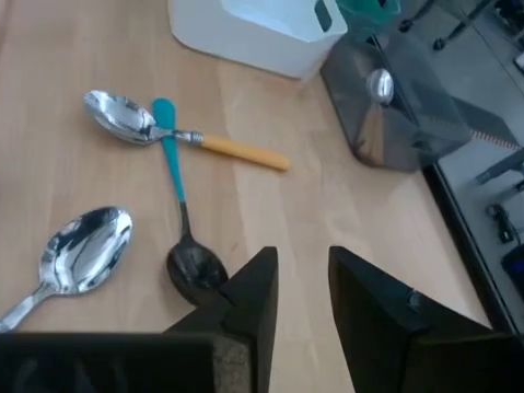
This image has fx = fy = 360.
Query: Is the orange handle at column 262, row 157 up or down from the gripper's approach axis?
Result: Down.
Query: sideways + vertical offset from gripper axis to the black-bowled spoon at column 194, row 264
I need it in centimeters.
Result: Left: 6.0 cm, down: 6.9 cm.
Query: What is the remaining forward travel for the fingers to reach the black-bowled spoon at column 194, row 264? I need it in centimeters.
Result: 11.3 cm.
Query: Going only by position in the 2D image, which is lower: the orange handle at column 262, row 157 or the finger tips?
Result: The finger tips.
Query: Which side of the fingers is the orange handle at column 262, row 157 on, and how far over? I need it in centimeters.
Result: Left: 1.7 cm.
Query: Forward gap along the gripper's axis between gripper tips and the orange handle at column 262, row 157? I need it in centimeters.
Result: 23.9 cm.
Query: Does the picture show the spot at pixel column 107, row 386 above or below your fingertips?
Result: Below.
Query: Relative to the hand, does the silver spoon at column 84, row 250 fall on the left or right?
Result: Left.
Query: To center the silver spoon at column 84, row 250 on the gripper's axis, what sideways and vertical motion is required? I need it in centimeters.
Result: Left: 12.0 cm, down: 4.7 cm.
